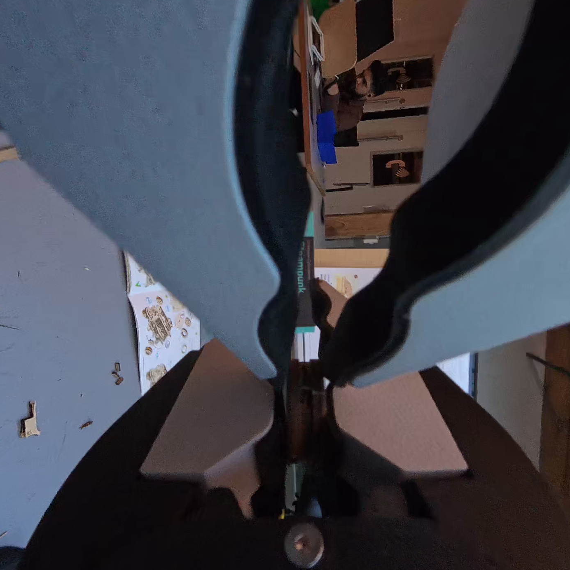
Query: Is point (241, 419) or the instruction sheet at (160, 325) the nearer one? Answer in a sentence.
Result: In the comparison between point (241, 419) and the instruction sheet at (160, 325), the closer to the camera is point (241, 419).
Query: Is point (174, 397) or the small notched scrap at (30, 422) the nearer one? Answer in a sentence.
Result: In the comparison between point (174, 397) and the small notched scrap at (30, 422), the closer to the camera is point (174, 397).
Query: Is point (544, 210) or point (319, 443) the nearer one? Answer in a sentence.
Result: In the comparison between point (544, 210) and point (319, 443), the closer to the camera is point (544, 210).
